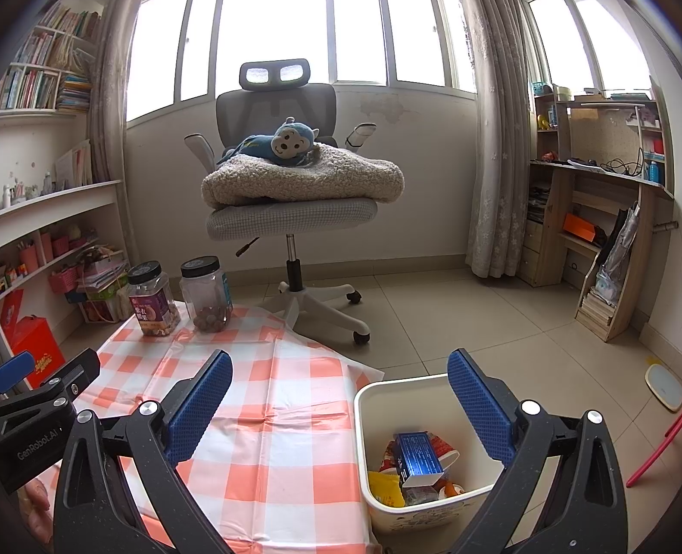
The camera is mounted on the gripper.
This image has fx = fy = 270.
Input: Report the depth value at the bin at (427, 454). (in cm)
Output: It's roughly 35.4 cm from the lens.
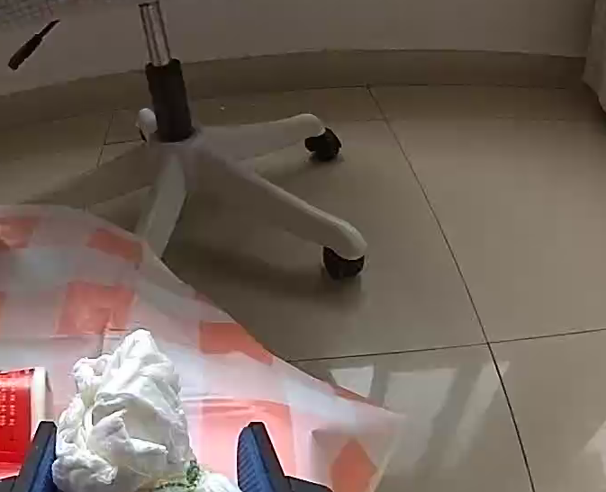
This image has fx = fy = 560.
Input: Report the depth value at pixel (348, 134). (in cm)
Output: It's roughly 110.7 cm from the lens.
